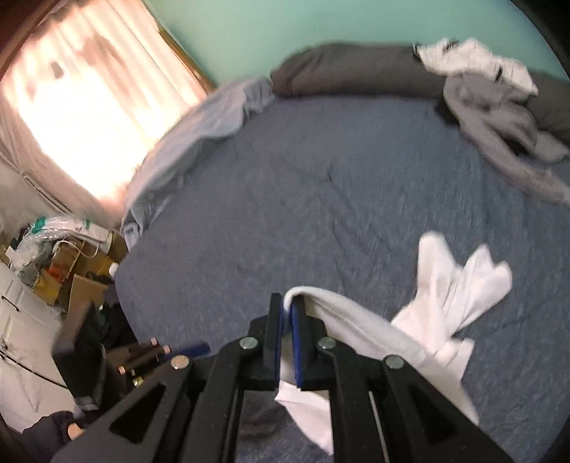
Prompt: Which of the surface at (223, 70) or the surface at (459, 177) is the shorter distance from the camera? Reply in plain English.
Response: Should be the surface at (459, 177).

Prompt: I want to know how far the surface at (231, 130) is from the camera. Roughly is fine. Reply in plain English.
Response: Its depth is about 92 centimetres.

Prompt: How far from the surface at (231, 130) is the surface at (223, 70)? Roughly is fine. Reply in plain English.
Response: Straight line: 84 centimetres.

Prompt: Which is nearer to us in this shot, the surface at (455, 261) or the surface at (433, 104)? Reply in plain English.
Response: It's the surface at (455, 261).

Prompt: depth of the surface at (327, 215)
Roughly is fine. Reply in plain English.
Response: The camera is 42 centimetres from the surface at (327, 215).

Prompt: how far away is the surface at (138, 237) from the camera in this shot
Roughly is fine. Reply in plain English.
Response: I'd say 76 centimetres.

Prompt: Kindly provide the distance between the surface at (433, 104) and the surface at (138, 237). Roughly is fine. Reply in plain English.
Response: My estimate is 119 centimetres.

